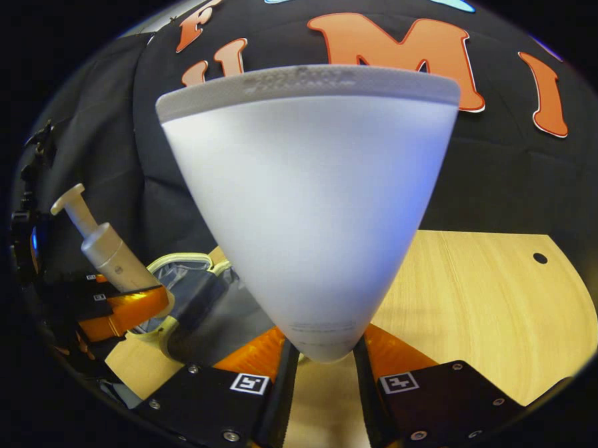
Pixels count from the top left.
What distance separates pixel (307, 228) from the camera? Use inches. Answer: Around 1.9 inches.
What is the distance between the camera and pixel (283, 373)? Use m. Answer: Estimated at 0.076 meters.
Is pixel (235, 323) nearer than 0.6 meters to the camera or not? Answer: Yes
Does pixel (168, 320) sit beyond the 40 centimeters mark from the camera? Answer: No
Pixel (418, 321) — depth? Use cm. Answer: That's 28.9 centimeters.
